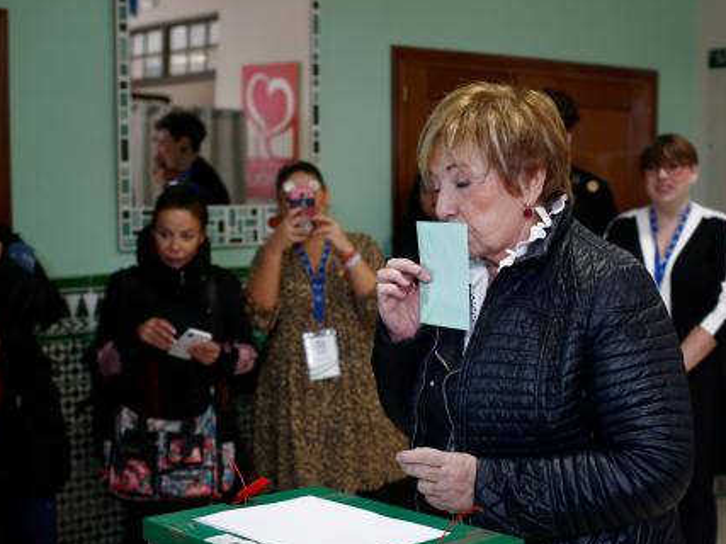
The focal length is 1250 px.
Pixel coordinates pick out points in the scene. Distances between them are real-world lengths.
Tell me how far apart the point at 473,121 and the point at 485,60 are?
3905 mm

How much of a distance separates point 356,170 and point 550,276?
11.1 ft

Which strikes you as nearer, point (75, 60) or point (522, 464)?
point (522, 464)

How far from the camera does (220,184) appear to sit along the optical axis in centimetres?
488

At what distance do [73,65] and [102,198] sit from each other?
1.56ft

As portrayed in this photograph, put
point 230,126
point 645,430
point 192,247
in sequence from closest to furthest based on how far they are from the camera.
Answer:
point 645,430, point 192,247, point 230,126

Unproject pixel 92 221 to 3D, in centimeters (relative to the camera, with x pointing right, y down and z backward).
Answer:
(-97, -18, -457)

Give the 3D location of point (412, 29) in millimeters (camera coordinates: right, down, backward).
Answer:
(218, -1061, -5509)

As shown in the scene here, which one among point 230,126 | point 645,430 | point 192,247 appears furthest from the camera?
point 230,126

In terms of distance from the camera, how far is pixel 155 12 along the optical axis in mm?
4622

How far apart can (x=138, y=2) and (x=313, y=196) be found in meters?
1.04

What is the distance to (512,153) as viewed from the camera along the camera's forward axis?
196 cm

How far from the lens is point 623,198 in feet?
21.5

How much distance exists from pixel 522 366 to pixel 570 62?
4.47 metres

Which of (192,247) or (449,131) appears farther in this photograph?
(192,247)

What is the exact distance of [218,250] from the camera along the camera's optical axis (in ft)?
16.1

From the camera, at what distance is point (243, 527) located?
174 cm

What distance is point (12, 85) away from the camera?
14.3 feet

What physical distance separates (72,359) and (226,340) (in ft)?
2.22

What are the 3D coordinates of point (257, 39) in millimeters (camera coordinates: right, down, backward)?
(-411, -909, -4971)

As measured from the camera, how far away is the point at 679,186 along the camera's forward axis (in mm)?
4333

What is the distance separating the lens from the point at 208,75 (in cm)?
485
